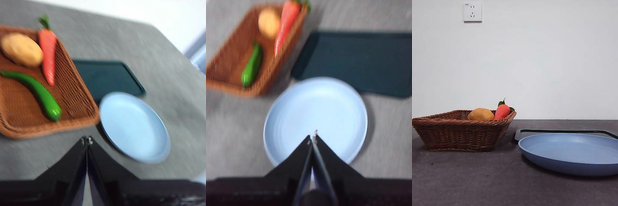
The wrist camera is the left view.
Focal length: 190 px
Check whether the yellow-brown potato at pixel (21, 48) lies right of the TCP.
no

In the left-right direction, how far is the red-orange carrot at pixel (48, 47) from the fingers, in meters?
0.091 meters left

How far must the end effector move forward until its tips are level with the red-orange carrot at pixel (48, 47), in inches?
14.3 inches

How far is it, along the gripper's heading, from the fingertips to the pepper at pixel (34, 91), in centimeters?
27.1 centimeters

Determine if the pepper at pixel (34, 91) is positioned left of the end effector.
yes

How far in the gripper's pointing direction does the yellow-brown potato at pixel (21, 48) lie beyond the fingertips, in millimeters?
322 millimeters

